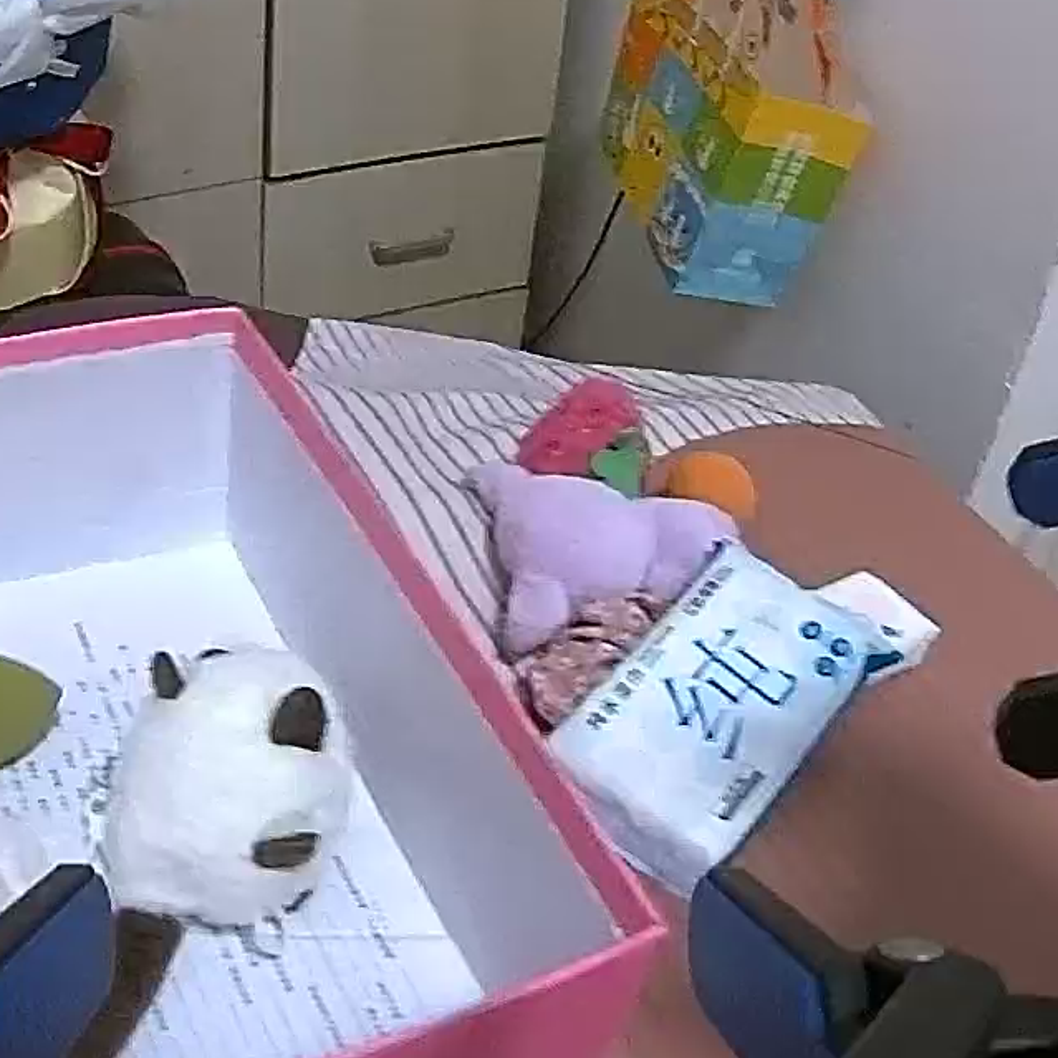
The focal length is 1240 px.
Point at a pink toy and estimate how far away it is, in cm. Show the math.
Location: (580, 423)
Edge pixels: (538, 419), (650, 443)
Size in pixels = √((650 - 538)² + (443 - 419)²) = 115 px
Real size ≈ 4.9 cm
Depth = focal length × real size / size in pixels = 1240 × 4.9 / 115 = 52.8 cm
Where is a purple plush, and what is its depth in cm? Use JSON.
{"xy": [580, 557], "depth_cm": 47.2}
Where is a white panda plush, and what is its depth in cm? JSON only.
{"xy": [226, 795], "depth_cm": 33.8}
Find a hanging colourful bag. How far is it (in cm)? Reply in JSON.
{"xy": [732, 158], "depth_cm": 89.1}
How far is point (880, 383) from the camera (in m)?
0.973
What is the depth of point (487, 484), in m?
0.526
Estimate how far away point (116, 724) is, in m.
0.431
